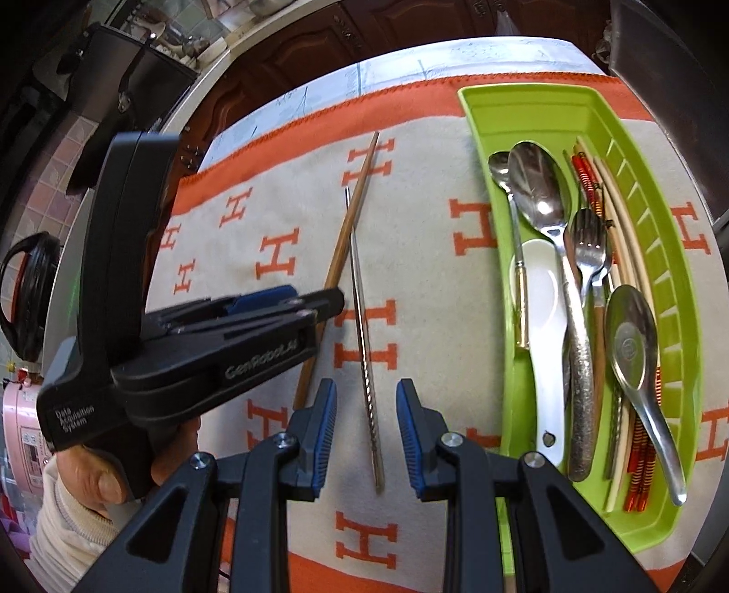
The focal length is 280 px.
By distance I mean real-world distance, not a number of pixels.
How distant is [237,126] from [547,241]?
1.657ft

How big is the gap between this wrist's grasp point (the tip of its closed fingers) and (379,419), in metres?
0.040

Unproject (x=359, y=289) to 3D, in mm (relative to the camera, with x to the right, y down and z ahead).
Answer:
(-4, -16, 183)

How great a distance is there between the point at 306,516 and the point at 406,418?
0.140 meters

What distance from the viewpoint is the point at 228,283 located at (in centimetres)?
24.8

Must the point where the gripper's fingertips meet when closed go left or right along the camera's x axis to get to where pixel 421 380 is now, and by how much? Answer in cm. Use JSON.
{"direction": "right", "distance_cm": 3.1}

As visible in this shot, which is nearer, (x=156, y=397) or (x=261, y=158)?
(x=156, y=397)

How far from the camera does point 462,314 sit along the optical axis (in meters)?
0.153

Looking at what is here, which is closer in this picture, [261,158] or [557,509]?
[557,509]

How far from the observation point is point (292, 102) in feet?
1.023

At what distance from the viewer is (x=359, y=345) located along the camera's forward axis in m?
0.172

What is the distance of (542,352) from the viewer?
0.115m

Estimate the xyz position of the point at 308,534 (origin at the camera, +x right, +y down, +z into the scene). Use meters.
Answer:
(-0.043, 0.163, 0.156)

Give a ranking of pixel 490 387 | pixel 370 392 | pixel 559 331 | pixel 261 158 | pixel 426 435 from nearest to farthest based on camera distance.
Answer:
pixel 426 435
pixel 559 331
pixel 490 387
pixel 370 392
pixel 261 158

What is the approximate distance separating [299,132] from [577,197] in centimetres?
28.6

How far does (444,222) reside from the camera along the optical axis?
0.170m

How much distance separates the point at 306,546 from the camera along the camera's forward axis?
0.153 m

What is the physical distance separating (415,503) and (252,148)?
16.31 inches

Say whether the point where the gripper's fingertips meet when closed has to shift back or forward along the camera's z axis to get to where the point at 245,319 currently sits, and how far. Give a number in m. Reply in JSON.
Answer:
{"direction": "back", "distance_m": 0.023}

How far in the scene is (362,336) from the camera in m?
0.173

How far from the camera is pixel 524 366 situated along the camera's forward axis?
12.8 cm

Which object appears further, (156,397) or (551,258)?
(551,258)

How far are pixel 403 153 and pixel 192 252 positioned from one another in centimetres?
27.5

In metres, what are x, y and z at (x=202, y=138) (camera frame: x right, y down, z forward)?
(-0.369, -0.397, 0.458)

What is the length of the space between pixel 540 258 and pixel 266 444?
155 mm

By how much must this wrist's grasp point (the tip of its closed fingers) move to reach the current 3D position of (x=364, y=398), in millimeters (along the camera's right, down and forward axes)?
(-2, 15, 35)

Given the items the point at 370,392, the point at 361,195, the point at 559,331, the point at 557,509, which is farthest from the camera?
the point at 361,195
